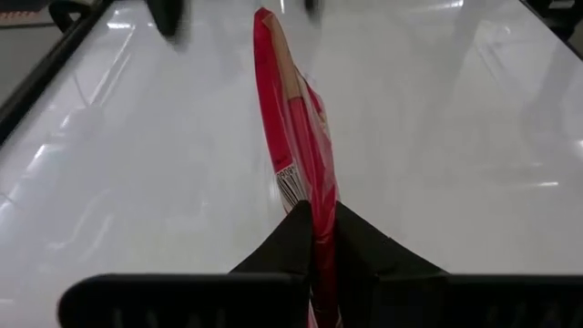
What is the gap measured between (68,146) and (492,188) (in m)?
0.46

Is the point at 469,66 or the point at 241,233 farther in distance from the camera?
the point at 469,66

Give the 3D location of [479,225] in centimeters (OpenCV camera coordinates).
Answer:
(16.3, 5.1, 25.6)

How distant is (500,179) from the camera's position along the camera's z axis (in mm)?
282

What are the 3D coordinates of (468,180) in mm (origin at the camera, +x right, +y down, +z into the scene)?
(169, 13, 283)

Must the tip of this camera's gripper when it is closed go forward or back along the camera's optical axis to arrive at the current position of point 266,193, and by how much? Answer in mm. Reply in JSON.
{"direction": "forward", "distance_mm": 181}

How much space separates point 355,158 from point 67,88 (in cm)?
41.5

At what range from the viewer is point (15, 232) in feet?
0.92

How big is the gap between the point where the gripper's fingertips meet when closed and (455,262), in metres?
0.19

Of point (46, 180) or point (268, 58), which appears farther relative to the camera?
point (46, 180)

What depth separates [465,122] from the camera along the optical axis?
0.33m

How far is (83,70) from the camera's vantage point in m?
0.44

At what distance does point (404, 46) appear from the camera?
0.42m

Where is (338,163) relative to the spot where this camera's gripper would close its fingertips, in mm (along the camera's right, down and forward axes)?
(36, -23, 197)

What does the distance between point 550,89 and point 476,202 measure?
20.6 centimetres

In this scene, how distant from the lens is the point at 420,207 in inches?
10.64

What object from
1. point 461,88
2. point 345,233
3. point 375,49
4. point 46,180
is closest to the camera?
point 345,233

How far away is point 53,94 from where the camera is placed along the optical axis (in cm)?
41.0

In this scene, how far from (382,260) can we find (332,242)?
0.03 metres

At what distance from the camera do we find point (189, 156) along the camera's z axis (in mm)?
326

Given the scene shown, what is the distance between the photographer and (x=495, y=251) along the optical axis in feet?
0.79

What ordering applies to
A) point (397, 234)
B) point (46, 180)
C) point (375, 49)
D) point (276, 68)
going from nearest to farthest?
point (276, 68)
point (397, 234)
point (46, 180)
point (375, 49)

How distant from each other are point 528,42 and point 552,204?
0.903 feet

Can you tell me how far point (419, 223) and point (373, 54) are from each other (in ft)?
0.86

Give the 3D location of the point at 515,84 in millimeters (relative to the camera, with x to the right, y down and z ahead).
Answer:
(274, -103, 362)

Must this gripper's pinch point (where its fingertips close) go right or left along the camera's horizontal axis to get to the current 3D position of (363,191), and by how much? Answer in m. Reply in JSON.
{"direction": "right", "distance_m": 0.056}
